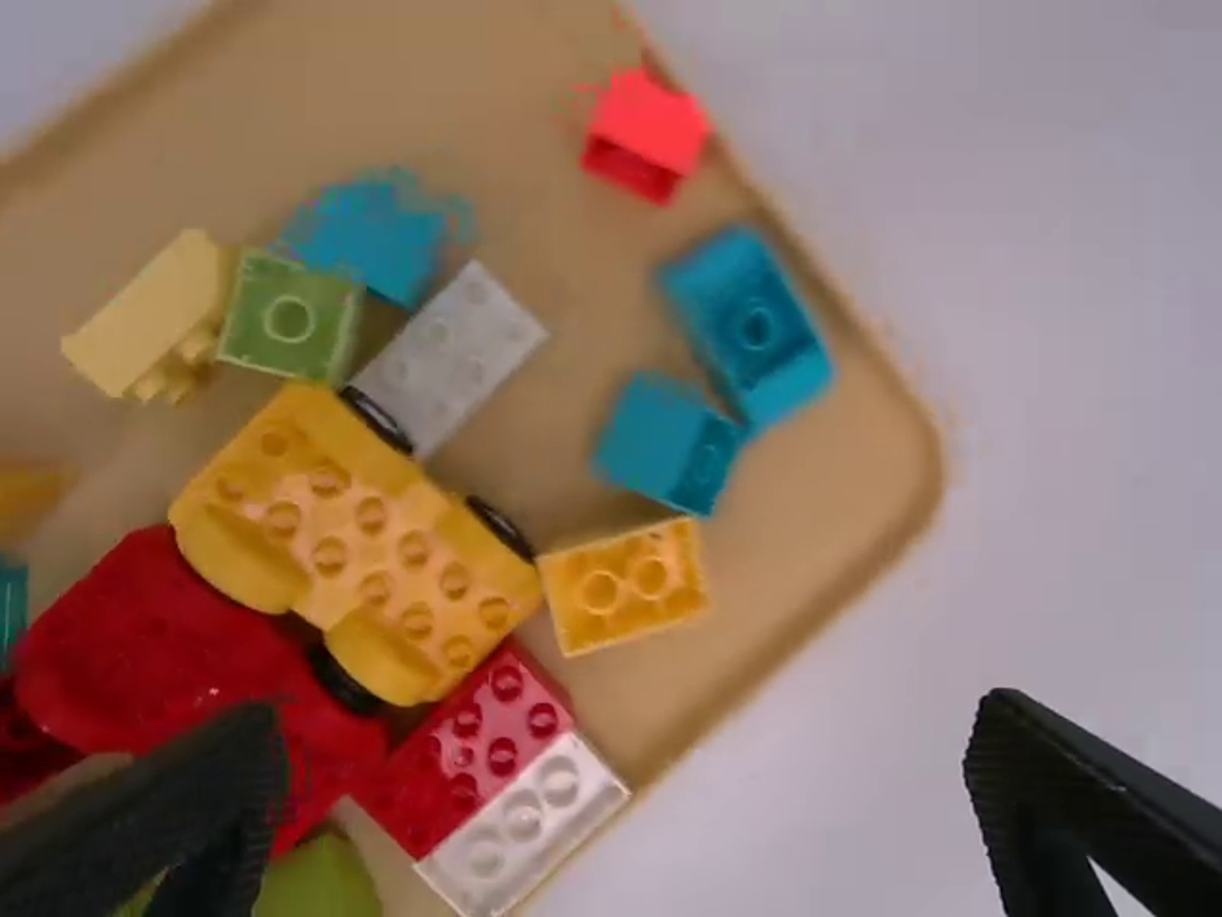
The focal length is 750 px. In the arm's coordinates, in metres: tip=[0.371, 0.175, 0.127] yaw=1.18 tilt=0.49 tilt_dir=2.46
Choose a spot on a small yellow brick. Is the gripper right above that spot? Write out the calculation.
Small yellow brick: at (625, 587)
Spot straight below the gripper: (564, 586)
Error right in the image ≈ 0.020 m
Error up in the image ≈ -0.001 m
Image right, in the arm's axes = (cos(yaw), sin(yaw)) = (cos(1.18), sin(1.18)) = (0.381, 0.925)
Image up, in the arm's axes = (-sin(yaw), cos(yaw)) = (-0.925, 0.381)
Move = error right × image right + error up × image up = 0.020 × (0.381, 0.925) + (-0.001) × (-0.925, 0.381) = (0.009, 0.018) m
New position = tip + move = (0.371, 0.175) + (0.009, 0.018) = (0.380, 0.193) m
Distance to move = √(0.009² + 0.018²) = 0.02012 m
Lined up (within 0.02 m)? 0.02012 ≥ 0.02, so no
